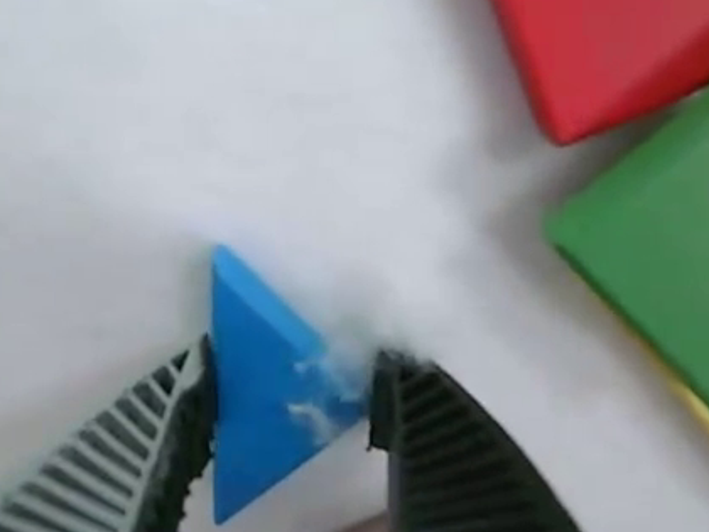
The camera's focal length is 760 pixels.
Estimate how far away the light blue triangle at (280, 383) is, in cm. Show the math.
Actual size ≈ 2.3 cm
Edges: (219, 384), (369, 382)
Size in pixels = √((369 − 219)² + (384 − 382)²) = 150 px
Depth = focal length × actual size ÷ size in pixels = 760 × 2.3 ÷ 150 = 11.7 cm
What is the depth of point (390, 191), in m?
0.104
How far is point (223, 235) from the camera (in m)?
0.109
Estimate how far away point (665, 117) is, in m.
0.099
